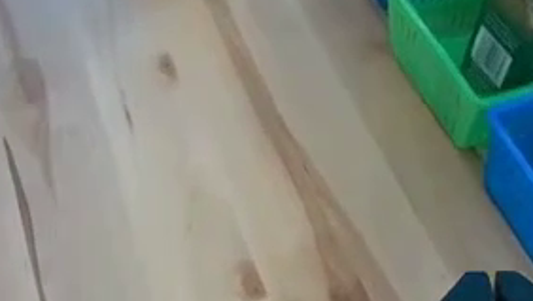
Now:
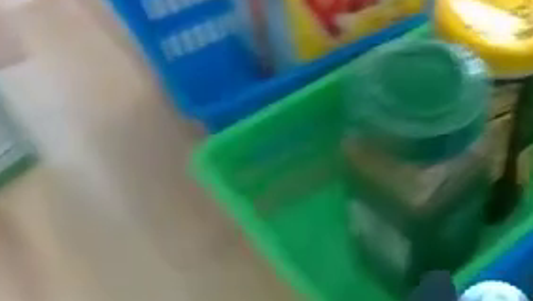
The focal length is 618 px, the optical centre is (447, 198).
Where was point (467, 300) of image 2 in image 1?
moved
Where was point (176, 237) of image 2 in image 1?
[333, 37]
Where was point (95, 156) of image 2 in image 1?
out of view
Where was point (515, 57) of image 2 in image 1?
out of view
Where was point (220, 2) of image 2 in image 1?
out of view
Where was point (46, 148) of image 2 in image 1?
out of view
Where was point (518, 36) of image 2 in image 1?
out of view
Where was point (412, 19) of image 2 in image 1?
out of view
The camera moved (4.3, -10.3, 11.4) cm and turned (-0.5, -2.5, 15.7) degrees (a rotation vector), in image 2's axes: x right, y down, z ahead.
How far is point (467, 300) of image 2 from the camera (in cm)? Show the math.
In image 1: it moved, so can't triangulate
Depth by eye ≈ 10.5 cm
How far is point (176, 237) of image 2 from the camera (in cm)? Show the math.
In image 1: (333, 37)
Lens distortion: small
With the camera's turn undone = (333, 37) rotated by (0.5, 2.5, -15.7) degrees = (320, 66)
Disparity in y = 66 − 237 = -171 px
Pixels from centre = 66 − 198 = -132 px
Depth = (focal length × move down − pixels from centre × move ahead) / disparity = (618 × (-10.3) − (-132) × 11.4) / (-171) = (-6365.4 − (-1504.8)) / (-171) = -4860.6 / (-171) = 28.4 cm
